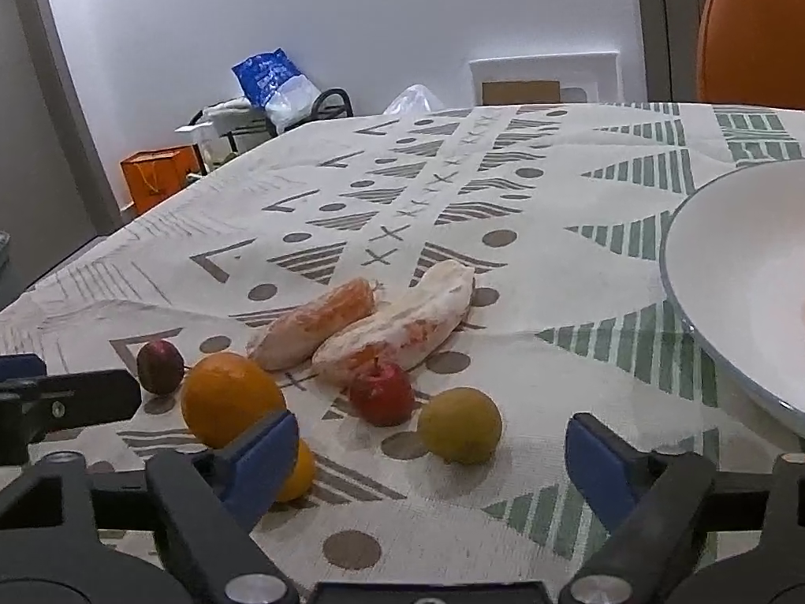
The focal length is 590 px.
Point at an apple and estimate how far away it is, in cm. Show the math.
Position in the image: (382, 394)
Edge pixels: (365, 364), (397, 424)
Size in pixels = √((397 - 365)² + (424 - 364)²) = 68 px
Actual size ≈ 2.6 cm
Depth = focal length · actual size / size in pixels = 590 · 2.6 / 68 = 22.6 cm
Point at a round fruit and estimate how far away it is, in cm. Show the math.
Position in the image: (461, 426)
Edge pixels: (416, 426), (503, 426)
Size in pixels = 503 - 416 = 87 px
Actual size ≈ 2.9 cm
Depth = focal length · actual size / size in pixels = 590 · 2.9 / 87 = 19.7 cm
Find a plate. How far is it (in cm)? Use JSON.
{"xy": [729, 311], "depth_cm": 20.9}
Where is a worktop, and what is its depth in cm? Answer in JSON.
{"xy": [572, 169], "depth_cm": 38.2}
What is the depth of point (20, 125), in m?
2.155
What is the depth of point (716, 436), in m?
0.176
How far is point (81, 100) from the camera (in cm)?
233.1
